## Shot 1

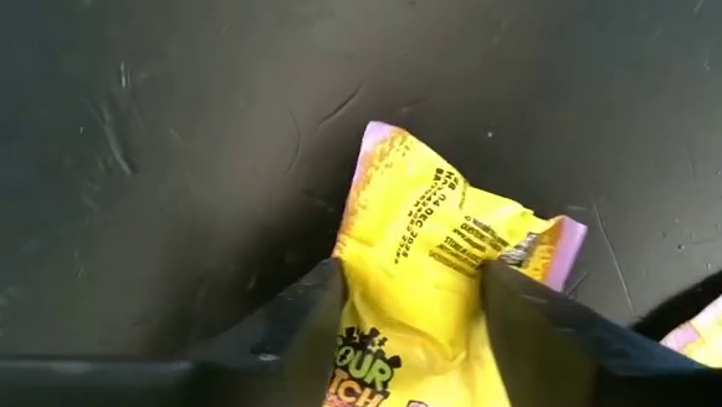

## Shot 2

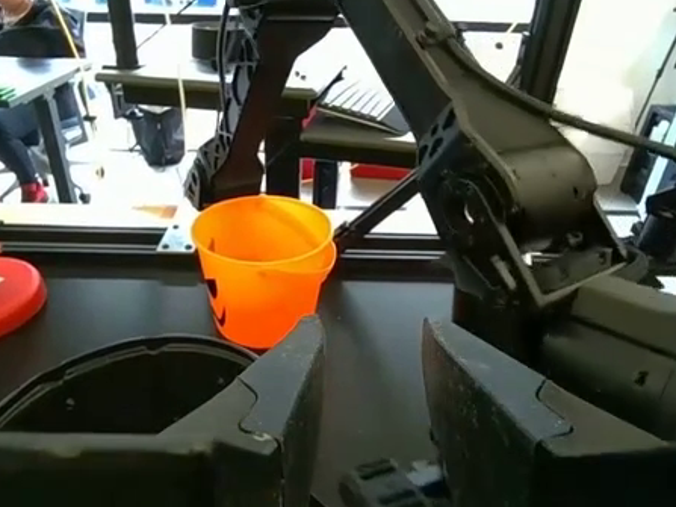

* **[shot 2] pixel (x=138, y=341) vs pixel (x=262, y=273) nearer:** Pixel (x=138, y=341).
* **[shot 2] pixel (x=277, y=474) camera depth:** 6.1cm.
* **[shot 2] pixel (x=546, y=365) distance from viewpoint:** 23.8cm.
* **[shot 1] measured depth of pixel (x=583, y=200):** 11.0cm.
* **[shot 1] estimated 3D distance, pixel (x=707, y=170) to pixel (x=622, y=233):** 2.9cm.
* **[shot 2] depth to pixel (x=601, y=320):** 22.0cm.
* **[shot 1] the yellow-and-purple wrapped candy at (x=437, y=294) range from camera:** 9.8cm.
